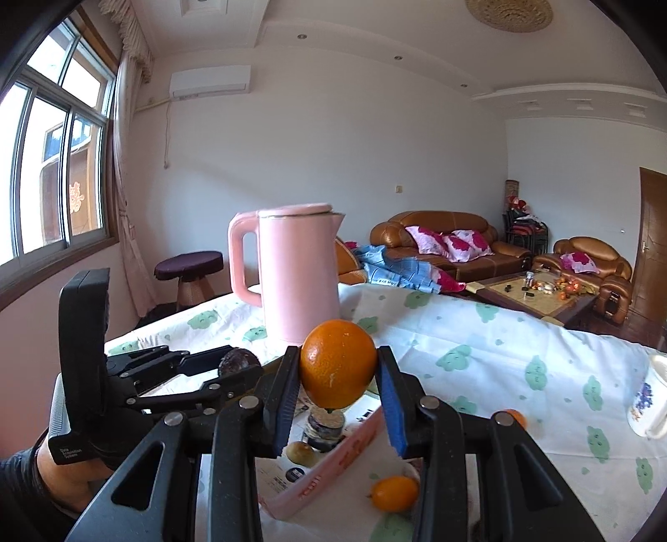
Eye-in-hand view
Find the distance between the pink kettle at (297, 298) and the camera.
approximately 39.8 centimeters

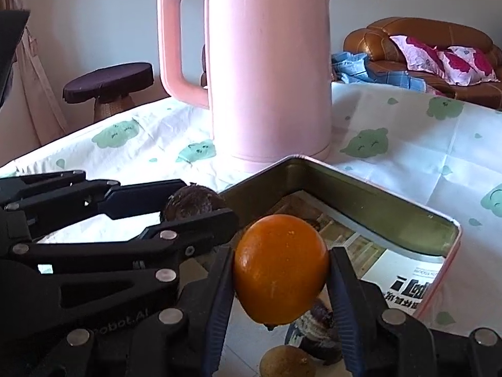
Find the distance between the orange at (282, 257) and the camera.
approximately 10.3 centimeters

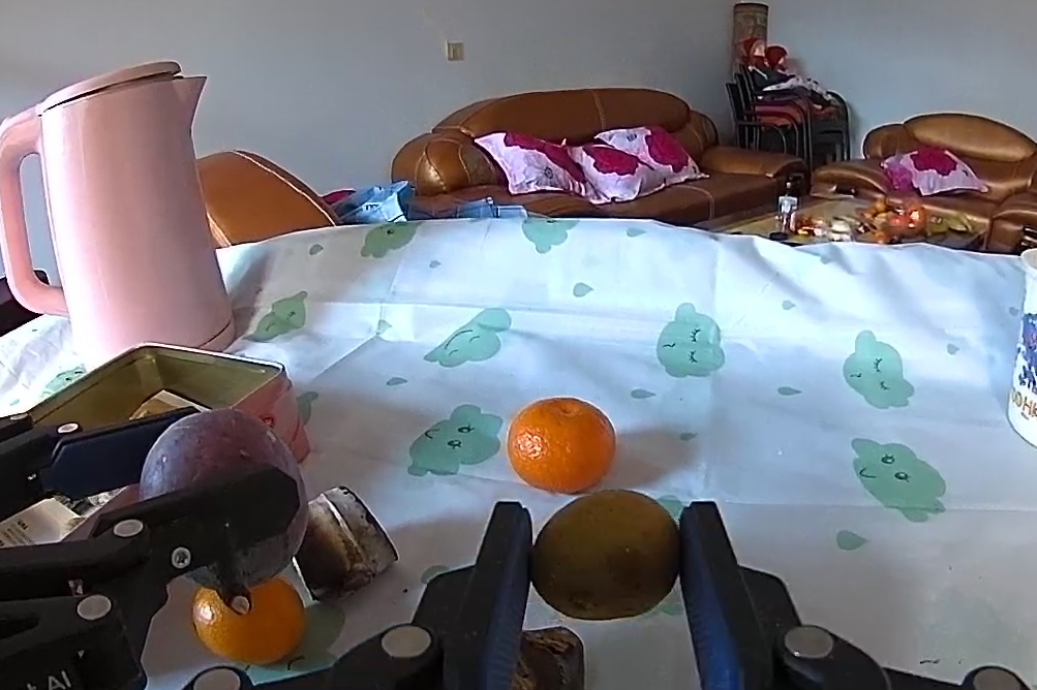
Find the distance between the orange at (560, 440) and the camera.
approximately 26.8 centimeters

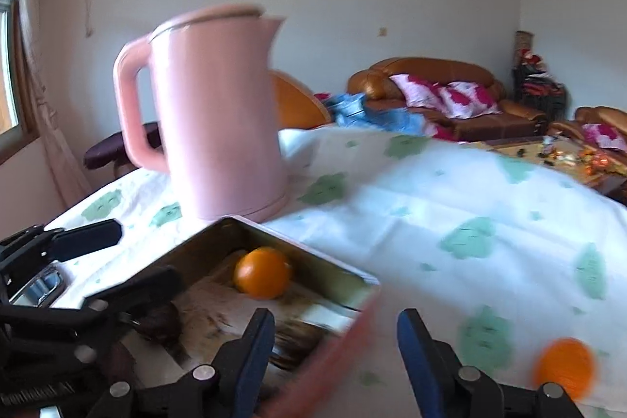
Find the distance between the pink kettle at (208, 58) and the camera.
approximately 21.2 centimeters

